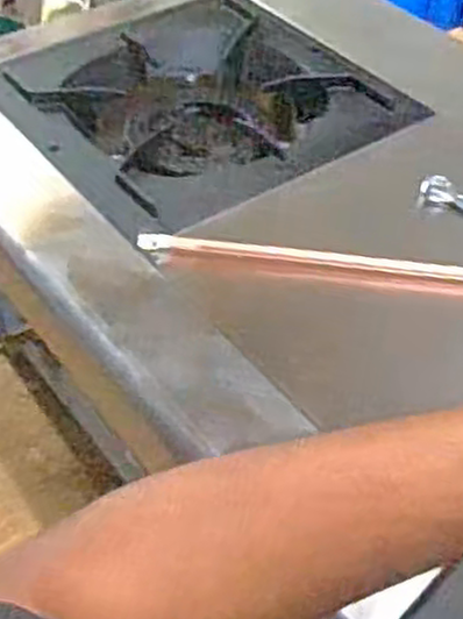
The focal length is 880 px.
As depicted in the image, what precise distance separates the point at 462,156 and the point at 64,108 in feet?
1.116

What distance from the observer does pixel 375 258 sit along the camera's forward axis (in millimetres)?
618

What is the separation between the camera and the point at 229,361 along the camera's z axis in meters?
0.539

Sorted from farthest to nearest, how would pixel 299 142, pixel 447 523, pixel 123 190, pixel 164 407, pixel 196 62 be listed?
1. pixel 196 62
2. pixel 299 142
3. pixel 123 190
4. pixel 164 407
5. pixel 447 523

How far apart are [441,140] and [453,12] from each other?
77.5 cm

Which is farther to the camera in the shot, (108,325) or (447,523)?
(108,325)

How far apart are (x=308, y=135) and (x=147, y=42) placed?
0.209 metres

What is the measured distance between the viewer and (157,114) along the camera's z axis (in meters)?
0.780

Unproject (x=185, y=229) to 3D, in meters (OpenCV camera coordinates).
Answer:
(-0.032, -0.057, 0.626)

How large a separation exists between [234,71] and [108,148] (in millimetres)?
164

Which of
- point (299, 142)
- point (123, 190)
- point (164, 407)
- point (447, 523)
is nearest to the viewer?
point (447, 523)

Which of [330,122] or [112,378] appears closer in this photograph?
[112,378]

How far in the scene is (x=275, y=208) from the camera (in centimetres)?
65.1

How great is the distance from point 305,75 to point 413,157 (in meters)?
0.178

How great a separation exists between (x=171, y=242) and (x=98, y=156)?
136mm

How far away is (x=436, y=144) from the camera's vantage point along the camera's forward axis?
0.674m

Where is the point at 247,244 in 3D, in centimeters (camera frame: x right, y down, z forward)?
(1.1, -4.6, 62.1)

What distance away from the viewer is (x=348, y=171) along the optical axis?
679 millimetres

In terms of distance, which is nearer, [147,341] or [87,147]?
[147,341]

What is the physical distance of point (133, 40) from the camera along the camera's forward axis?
852 millimetres

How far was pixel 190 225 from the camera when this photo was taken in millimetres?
630

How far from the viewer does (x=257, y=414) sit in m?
0.525

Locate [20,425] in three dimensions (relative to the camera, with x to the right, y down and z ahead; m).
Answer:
(-0.212, 0.117, 0.898)
